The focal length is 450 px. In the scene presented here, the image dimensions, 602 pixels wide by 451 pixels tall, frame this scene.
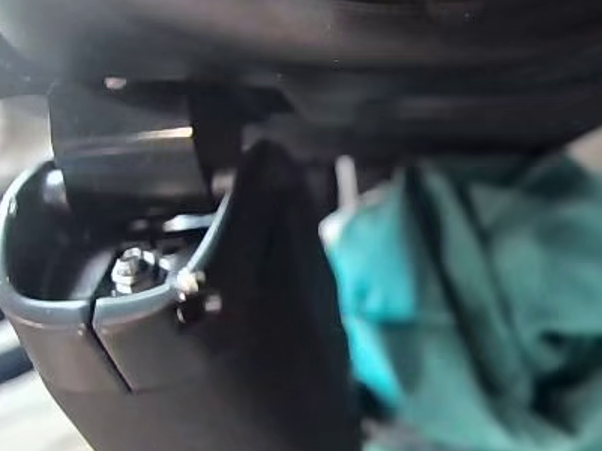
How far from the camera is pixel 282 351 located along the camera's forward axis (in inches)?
2.62

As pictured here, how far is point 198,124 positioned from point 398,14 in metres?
0.028

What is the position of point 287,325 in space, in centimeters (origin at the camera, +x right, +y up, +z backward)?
(-0.2, -1.5, -6.7)

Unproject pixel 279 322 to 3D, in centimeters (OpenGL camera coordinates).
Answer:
(-0.3, -1.4, -6.6)

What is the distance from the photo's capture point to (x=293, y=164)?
72 millimetres

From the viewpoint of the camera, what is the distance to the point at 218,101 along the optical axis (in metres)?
0.065

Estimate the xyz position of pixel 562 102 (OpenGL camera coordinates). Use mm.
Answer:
(39, 18, -63)

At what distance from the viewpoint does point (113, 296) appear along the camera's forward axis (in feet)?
0.194

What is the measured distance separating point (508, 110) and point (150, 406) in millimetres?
66

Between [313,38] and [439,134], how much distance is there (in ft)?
0.126

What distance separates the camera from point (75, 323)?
5.8cm

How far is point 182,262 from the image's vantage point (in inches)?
2.32

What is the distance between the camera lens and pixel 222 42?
55 millimetres

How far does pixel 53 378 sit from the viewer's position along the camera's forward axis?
66mm

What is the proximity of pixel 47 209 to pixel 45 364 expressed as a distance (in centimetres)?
2.1

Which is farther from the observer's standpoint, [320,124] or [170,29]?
[320,124]

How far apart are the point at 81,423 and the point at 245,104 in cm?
5.1

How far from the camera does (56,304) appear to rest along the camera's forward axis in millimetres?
61

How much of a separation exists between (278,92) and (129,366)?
0.041 meters
